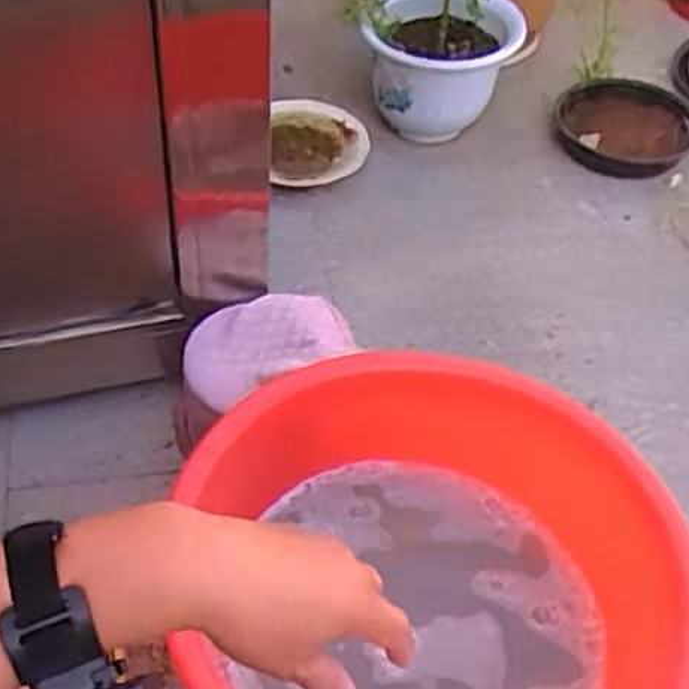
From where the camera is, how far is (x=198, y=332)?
3.303 feet

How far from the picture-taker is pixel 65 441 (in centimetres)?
109.6

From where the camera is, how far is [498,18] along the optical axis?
1363 mm

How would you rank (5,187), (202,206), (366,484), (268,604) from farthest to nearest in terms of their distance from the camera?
(5,187)
(202,206)
(366,484)
(268,604)

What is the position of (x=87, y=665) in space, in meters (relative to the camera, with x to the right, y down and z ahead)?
(-0.110, 0.137, 0.381)

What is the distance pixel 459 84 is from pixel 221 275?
54.9 centimetres

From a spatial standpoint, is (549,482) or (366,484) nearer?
(549,482)

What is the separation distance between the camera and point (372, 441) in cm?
91.1

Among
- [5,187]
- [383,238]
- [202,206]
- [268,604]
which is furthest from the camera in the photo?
[5,187]

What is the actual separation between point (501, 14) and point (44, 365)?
816mm

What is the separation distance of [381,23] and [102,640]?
1.216m

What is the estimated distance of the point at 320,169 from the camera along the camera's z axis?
1412 millimetres

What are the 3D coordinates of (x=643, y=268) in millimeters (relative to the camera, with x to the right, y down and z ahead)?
(389, -99, 1279)

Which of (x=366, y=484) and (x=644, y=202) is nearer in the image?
(x=366, y=484)

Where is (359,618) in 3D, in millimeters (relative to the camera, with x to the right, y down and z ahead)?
(6, 128, 433)

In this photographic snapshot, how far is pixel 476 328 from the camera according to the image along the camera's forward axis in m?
1.215

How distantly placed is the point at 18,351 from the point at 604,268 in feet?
2.533

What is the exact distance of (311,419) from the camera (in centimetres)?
90.1

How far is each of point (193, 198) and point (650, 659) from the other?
0.694m

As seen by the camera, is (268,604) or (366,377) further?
(366,377)

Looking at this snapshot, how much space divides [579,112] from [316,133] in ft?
1.390

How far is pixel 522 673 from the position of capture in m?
0.855

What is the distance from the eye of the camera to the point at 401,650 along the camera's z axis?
0.474 m
